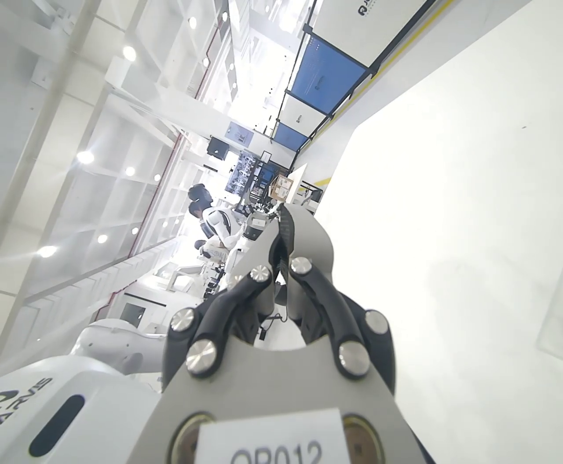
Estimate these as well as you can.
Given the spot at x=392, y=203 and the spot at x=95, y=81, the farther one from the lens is the spot at x=95, y=81.
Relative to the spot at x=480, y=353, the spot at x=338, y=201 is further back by 448 millimeters.
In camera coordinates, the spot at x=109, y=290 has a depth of 3952 millimeters.
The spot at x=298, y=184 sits 1672 millimeters from the camera.
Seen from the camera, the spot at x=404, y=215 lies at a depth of 352 millimeters.
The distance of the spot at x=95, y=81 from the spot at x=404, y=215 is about 4286 millimeters.
